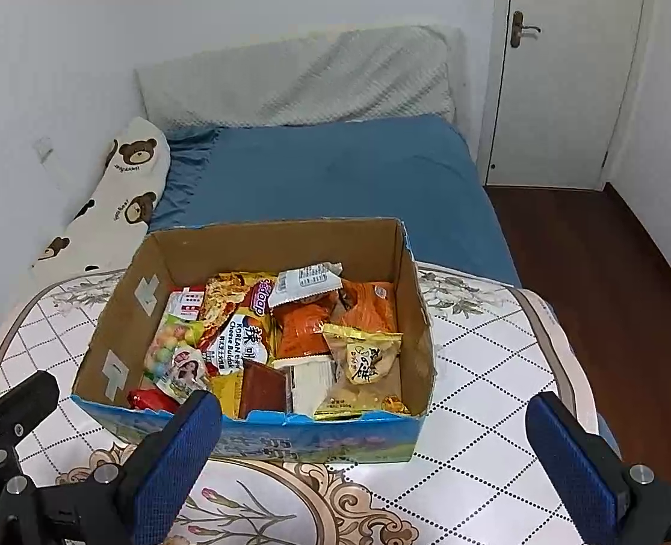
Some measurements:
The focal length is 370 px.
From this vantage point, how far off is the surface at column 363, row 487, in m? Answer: The distance from the camera to the surface at column 363, row 487 is 0.32 m.
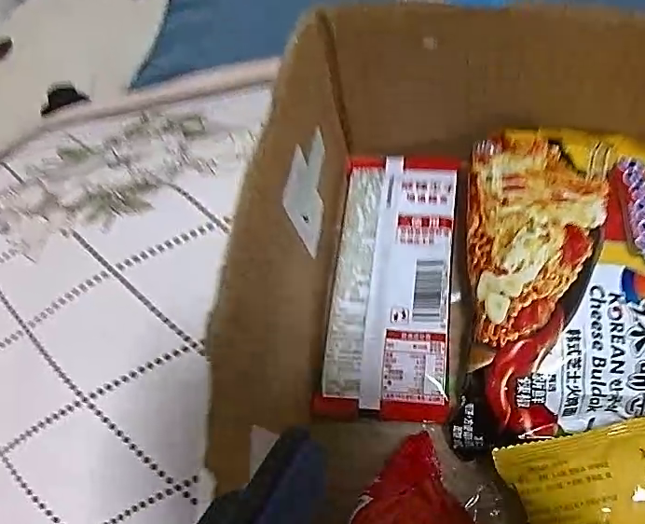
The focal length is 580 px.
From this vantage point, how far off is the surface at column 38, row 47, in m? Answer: The distance from the camera to the surface at column 38, row 47 is 0.91 m.
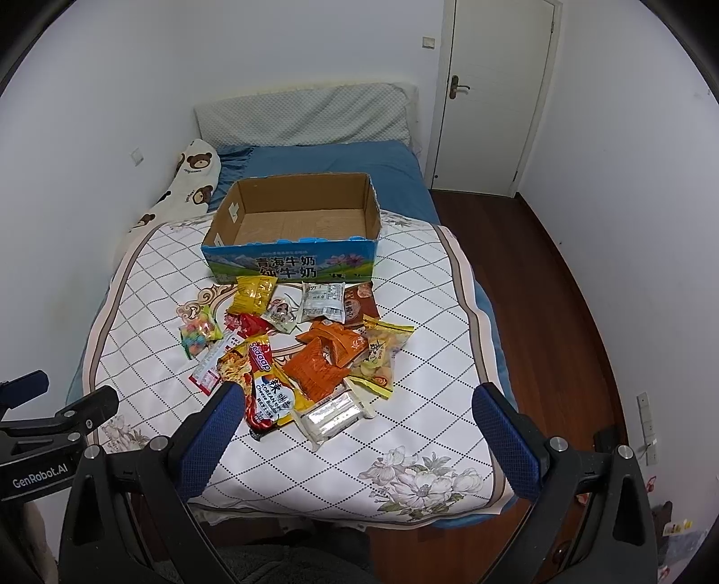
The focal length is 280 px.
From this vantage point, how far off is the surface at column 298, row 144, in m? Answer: The distance from the camera to the surface at column 298, row 144 is 1.72 m.
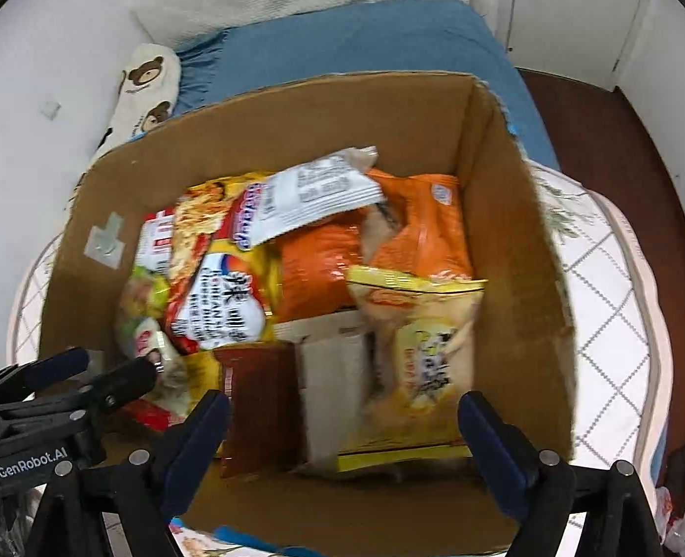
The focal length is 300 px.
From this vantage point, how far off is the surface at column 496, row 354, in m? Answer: The distance from the camera to the surface at column 496, row 354 is 0.16 m.
